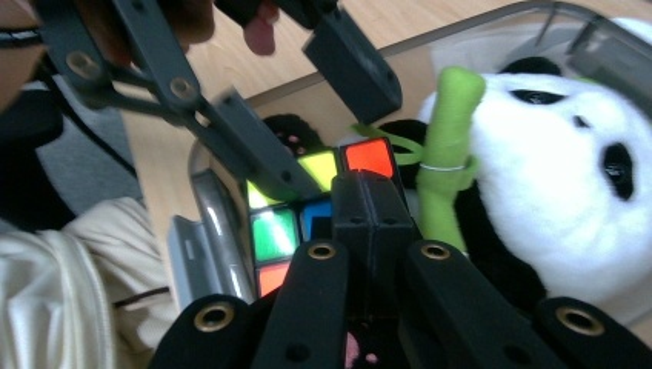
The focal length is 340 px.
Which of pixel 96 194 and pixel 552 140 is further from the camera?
pixel 96 194

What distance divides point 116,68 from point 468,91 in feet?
0.386

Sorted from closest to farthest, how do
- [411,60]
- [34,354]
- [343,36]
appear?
[343,36] → [34,354] → [411,60]

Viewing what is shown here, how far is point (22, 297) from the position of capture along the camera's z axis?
25.3cm

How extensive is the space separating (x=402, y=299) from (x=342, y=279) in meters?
0.021

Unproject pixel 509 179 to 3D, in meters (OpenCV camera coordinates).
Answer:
(0.083, -0.002, 0.150)

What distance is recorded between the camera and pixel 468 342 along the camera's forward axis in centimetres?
4.8

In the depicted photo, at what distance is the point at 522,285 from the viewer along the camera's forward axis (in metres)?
0.146

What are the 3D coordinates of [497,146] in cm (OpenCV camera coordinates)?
(7.9, -1.7, 15.3)

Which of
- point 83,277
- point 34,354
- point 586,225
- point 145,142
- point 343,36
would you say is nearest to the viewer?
point 343,36

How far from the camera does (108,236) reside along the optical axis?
0.337 metres

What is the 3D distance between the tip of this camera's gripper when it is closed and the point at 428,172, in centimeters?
4.9

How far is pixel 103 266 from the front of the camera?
304 millimetres

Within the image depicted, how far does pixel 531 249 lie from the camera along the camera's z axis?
0.484 feet

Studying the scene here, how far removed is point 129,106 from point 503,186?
15.1cm

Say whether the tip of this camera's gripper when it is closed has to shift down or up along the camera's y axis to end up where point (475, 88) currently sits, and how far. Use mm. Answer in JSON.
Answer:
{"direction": "up", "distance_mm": 43}

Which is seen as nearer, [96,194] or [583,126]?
[583,126]

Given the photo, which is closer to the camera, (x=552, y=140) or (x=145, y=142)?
(x=552, y=140)

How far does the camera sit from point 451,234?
127 mm

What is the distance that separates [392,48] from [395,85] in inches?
11.51

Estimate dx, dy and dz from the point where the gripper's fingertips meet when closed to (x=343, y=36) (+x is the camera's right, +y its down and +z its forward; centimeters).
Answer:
(-0.2, -5.9, 0.5)

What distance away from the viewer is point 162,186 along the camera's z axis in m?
0.303

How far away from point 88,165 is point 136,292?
1.101 metres

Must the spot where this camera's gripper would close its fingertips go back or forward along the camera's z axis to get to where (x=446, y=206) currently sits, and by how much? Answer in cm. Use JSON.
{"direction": "forward", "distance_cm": 2.5}

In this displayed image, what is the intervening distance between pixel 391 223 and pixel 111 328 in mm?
276

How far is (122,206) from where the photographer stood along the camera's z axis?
14.31 inches

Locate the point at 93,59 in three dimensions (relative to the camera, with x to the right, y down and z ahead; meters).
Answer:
(-0.061, -0.033, 0.087)
